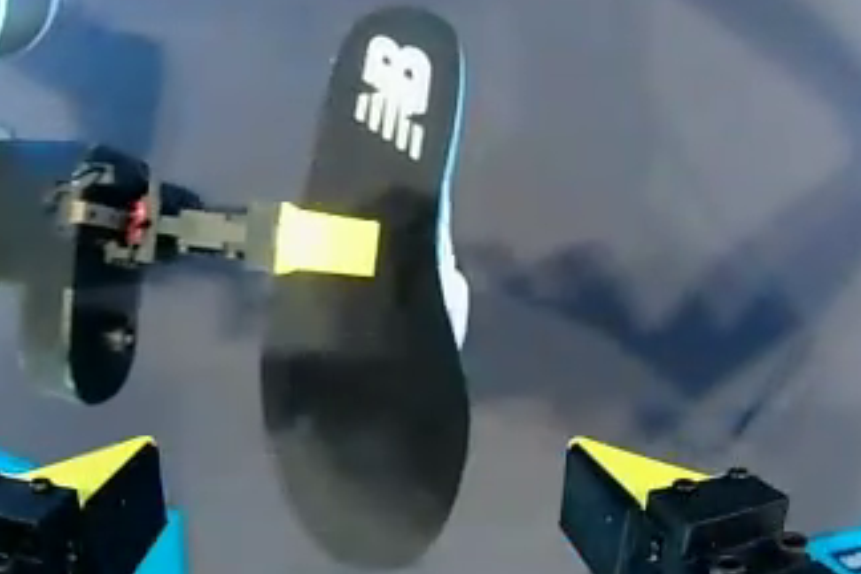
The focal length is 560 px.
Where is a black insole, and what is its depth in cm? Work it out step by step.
Pixel: (365, 402)
Edge pixels: (275, 290), (440, 287)
Size in pixels = √((440 − 275)² + (290 − 287)²) = 165 px
True size ≈ 6.7 cm
Depth = focal length × true size ÷ size in pixels = 560 × 6.7 ÷ 165 = 22.7 cm
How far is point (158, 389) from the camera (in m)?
0.51
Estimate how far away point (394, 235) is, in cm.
22.5
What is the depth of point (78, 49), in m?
0.56
